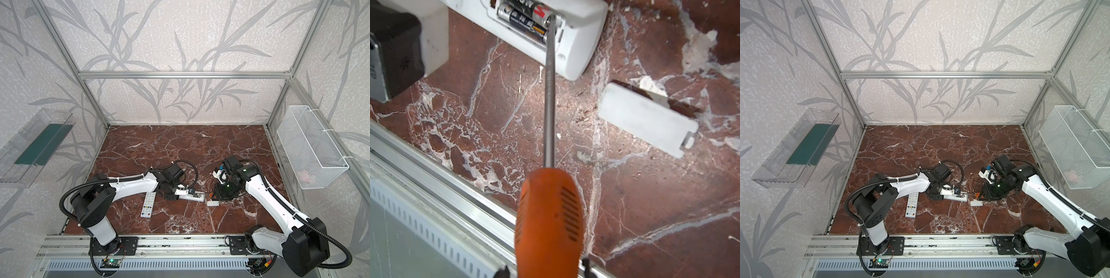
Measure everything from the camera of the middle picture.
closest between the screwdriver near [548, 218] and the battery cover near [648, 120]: the screwdriver
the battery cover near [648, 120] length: 61 millimetres
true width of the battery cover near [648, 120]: 24 millimetres
